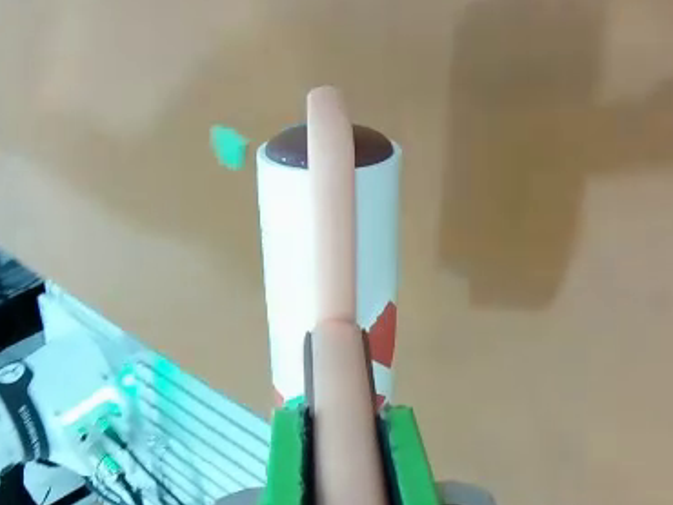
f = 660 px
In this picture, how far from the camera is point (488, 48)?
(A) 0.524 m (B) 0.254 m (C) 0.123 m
B
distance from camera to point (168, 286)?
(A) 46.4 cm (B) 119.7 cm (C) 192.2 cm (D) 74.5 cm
A
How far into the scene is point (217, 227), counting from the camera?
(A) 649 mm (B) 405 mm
B
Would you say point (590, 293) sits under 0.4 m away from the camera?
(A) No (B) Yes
B
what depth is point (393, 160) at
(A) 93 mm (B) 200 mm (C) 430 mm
B
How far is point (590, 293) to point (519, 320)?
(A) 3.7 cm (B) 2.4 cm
A
